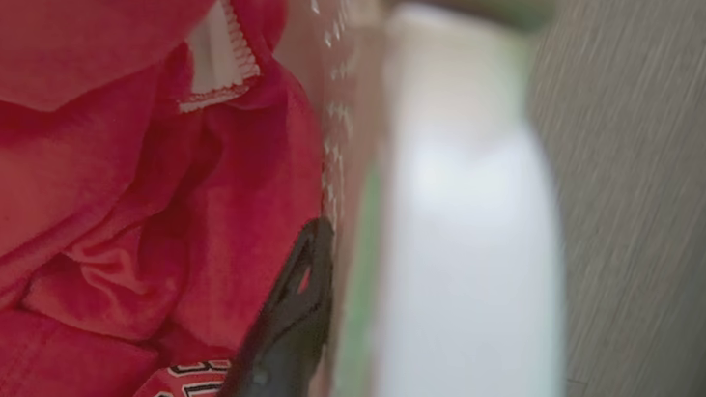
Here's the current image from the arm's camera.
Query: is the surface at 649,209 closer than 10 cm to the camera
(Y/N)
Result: N
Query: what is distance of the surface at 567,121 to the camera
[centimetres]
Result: 18.2
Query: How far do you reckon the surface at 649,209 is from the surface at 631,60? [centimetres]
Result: 5.9
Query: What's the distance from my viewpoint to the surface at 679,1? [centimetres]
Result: 16.8
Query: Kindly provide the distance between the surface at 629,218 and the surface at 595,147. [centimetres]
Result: 3.3
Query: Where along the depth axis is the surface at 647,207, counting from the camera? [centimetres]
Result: 18.8
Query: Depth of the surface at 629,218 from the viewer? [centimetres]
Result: 19.0
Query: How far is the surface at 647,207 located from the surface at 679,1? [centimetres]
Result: 7.9
